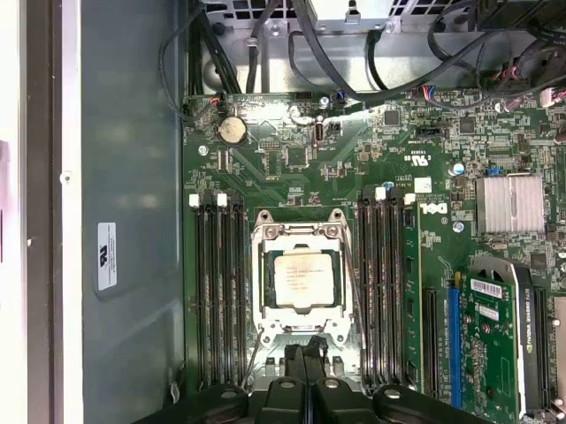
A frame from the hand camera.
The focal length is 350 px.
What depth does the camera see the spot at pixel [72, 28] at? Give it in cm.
12.2cm
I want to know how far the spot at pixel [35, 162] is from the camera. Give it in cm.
12.1cm
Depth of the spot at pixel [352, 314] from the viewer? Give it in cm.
26.7cm
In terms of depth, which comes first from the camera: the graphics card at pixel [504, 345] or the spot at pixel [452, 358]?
the graphics card at pixel [504, 345]
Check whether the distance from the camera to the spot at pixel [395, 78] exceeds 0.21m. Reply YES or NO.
YES
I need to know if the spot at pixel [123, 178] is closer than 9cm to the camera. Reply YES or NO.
NO
